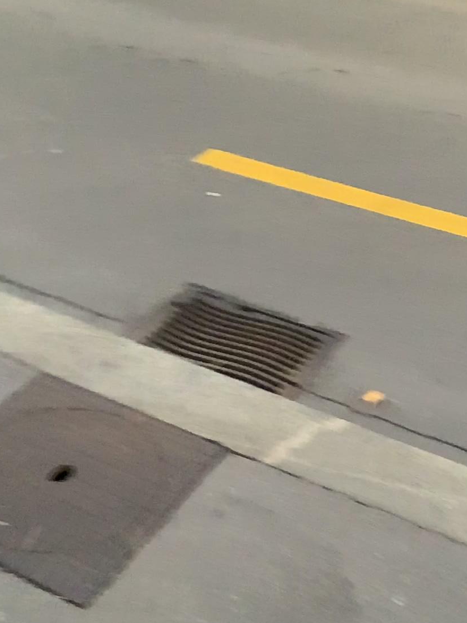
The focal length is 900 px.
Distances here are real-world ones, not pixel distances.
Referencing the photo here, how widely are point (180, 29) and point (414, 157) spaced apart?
5.93 ft

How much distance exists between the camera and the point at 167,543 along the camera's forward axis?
1.79 m

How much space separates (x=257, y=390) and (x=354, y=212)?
118 centimetres

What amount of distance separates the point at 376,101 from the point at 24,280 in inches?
83.3

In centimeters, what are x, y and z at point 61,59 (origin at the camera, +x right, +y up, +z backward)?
(-86, 126, -449)

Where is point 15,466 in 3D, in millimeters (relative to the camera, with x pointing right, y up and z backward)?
(-472, -336, -1967)

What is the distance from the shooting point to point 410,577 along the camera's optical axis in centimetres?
174

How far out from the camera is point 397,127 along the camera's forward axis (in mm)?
3947

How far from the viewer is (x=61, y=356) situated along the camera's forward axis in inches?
91.2

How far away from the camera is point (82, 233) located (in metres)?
3.05

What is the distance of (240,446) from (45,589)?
0.57m

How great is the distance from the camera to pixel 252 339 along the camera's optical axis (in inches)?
102

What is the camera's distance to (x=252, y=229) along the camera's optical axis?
10.3ft

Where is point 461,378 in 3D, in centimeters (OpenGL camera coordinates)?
(63, -18, -246)

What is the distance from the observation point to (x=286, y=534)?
71.7 inches

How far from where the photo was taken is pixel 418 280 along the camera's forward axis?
288 centimetres
